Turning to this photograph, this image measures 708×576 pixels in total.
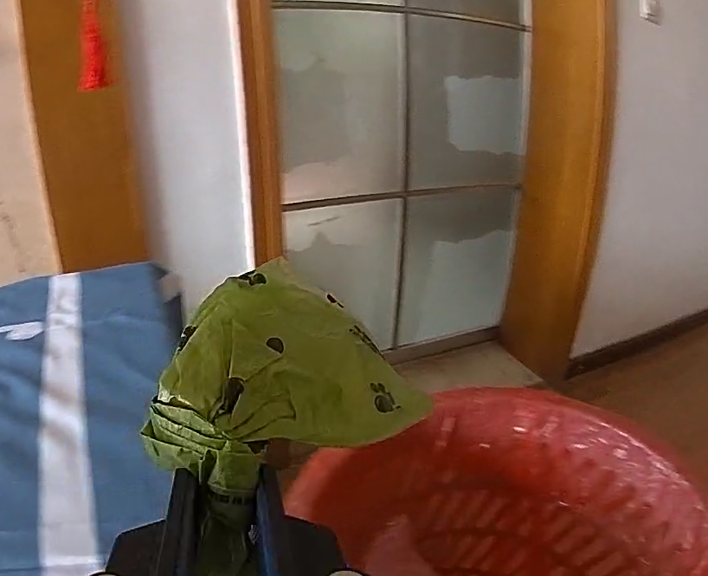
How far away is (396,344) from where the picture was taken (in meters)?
1.677

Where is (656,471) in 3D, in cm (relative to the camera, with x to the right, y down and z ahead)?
(20.7, 10.9, 29.8)

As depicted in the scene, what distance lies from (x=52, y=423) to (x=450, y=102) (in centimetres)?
136.6

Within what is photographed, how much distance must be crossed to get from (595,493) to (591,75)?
127.3 centimetres

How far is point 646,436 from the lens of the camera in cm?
31.5

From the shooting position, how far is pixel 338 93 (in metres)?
1.266

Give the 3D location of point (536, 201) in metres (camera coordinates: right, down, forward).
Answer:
(0.573, -0.273, 1.582)

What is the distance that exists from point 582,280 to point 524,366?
39.1cm

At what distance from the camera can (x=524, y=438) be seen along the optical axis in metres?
0.352

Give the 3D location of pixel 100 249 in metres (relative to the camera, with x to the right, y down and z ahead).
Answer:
(-0.431, -0.073, 0.847)

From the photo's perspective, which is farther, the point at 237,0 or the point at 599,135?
the point at 599,135

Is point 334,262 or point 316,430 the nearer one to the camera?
point 316,430

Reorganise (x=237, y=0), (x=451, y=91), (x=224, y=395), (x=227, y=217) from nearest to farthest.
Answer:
1. (x=224, y=395)
2. (x=237, y=0)
3. (x=227, y=217)
4. (x=451, y=91)

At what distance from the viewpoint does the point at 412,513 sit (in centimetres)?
36.3

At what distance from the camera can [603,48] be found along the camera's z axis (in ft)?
3.977

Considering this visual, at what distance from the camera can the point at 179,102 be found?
83.4 cm

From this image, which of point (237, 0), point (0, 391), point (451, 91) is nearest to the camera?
point (0, 391)

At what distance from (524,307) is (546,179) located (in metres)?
0.424

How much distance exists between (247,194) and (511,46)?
3.305ft

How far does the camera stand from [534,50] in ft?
4.695

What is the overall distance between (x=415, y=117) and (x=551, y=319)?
73.0cm

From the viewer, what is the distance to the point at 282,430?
11.6 cm

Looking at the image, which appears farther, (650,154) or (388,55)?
(650,154)
